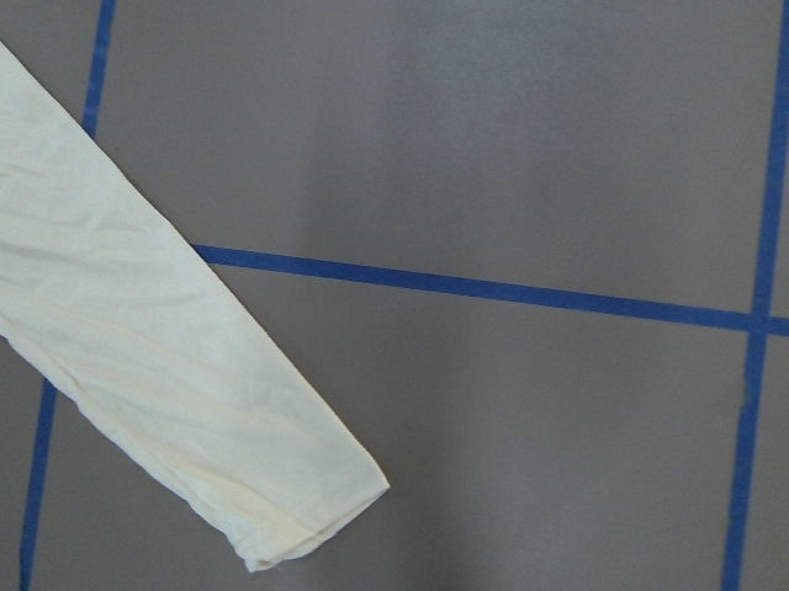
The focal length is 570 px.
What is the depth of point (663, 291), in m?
0.313
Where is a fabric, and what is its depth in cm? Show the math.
Location: (114, 307)
Opposite edges: (59, 390), (201, 260)
Size in the image = √((201 - 59)² + (390 - 260)²) = 193 px
Real size ≈ 11.7 cm
Depth = focal length × real size / size in the image = 570 × 11.7 / 193 = 34.6 cm
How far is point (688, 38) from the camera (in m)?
0.318
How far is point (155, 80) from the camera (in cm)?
34.6
